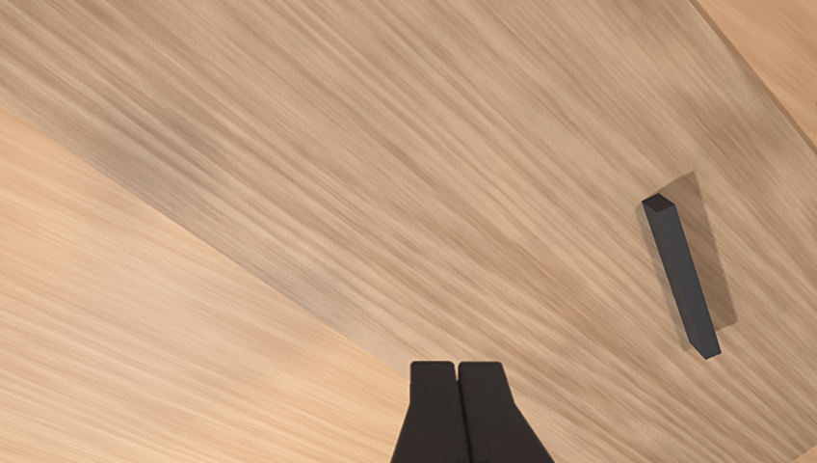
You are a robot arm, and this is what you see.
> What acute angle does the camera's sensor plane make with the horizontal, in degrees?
24
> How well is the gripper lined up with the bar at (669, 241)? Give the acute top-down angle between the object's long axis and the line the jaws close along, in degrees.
63
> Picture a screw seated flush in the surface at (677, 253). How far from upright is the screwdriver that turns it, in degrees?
0
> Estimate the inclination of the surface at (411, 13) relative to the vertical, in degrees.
90
